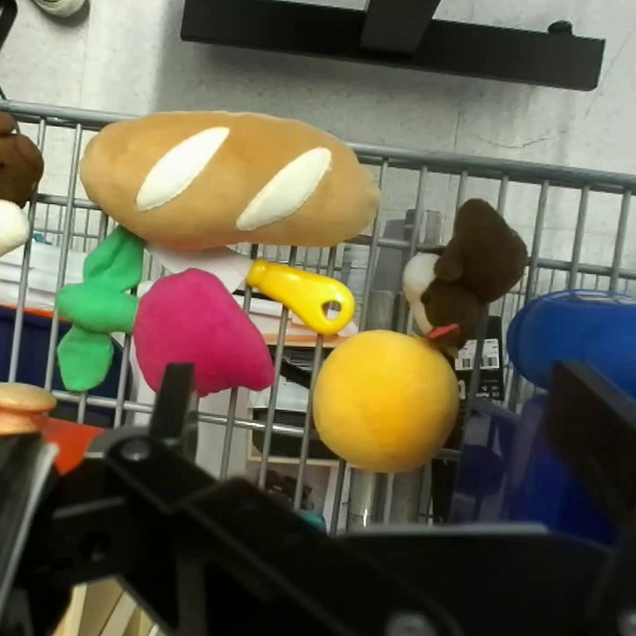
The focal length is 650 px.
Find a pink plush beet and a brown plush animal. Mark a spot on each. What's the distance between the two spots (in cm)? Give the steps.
Pink plush beet: at (200, 330), depth ≈ 29.9 cm
Brown plush animal: at (477, 265), depth ≈ 29.1 cm
Difference across the image ≈ 12.8 cm
Depth difference = 29.9 - 29.1 = 0.8 cm
Distance = sqrt(difference across the image^2 + depth difference^2) = sqrt(12.8^2 + 0.8^2) = 12.8 cm
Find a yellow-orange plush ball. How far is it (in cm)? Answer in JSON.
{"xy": [385, 402], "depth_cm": 28.1}
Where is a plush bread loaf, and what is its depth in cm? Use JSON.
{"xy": [229, 181], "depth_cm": 28.1}
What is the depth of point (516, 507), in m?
0.21
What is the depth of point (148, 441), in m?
0.12
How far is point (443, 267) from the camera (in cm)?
29.3
